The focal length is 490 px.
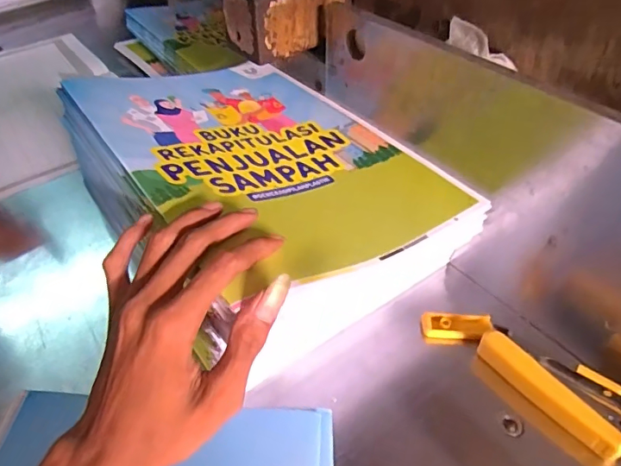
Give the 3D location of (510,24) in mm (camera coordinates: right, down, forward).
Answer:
(138, -145, 353)

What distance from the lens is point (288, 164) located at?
0.403 metres

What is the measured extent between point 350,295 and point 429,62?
7.30 inches

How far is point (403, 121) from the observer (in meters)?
0.427

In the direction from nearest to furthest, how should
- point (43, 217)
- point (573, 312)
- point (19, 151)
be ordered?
point (573, 312) → point (43, 217) → point (19, 151)

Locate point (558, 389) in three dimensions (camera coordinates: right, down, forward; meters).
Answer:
(0.163, 0.103, 0.339)

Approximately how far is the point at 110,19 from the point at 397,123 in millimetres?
1004

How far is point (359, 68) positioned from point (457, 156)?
119 mm

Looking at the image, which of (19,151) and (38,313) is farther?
(19,151)

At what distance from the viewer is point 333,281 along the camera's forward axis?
0.380 metres

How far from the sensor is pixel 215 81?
1.650ft

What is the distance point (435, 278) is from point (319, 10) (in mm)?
263

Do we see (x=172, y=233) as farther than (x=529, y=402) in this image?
No

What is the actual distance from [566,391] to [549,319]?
2.99 inches

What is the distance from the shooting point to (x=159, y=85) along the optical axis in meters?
0.473

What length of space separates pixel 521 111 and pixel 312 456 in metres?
0.258

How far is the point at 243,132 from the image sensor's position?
43.2 cm

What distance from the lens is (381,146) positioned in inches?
16.99

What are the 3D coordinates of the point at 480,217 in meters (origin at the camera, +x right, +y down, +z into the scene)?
(0.128, -0.012, 0.383)

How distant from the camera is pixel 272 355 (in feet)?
1.200

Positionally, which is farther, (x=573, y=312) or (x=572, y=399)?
(x=573, y=312)

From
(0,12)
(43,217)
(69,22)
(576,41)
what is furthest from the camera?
(69,22)

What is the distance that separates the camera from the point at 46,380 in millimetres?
362
